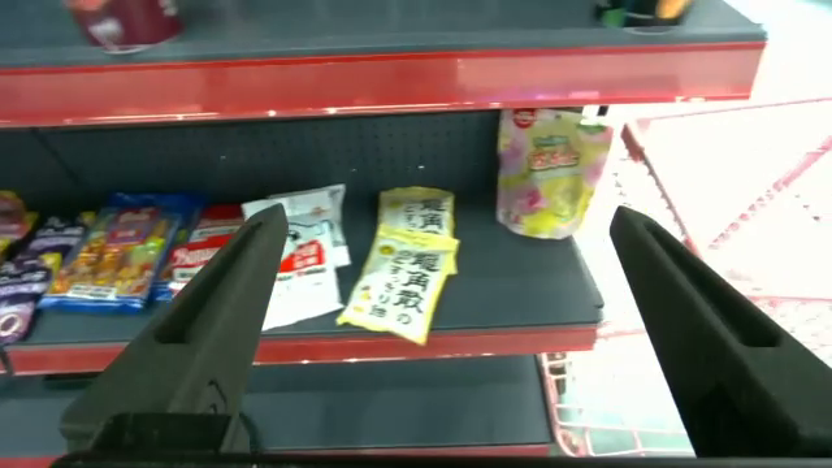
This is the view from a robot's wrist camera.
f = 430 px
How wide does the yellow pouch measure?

12.3 cm

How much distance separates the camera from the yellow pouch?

67.5 cm

